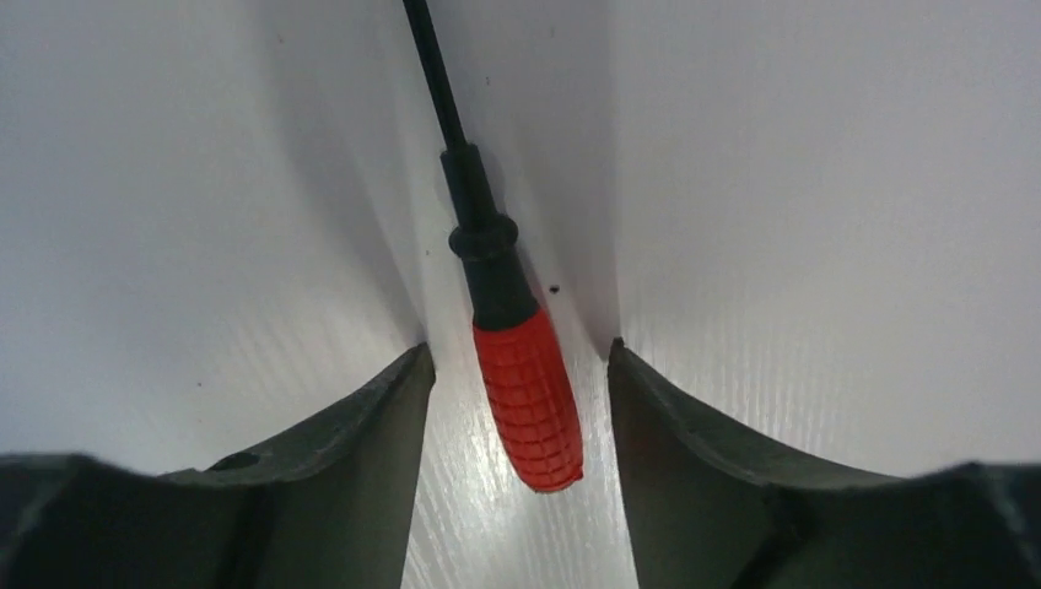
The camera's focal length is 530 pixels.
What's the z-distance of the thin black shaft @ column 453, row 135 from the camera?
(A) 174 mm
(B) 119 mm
B
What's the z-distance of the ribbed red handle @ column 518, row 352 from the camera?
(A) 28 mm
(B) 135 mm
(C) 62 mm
B
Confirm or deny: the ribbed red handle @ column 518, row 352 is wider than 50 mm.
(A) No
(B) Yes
A
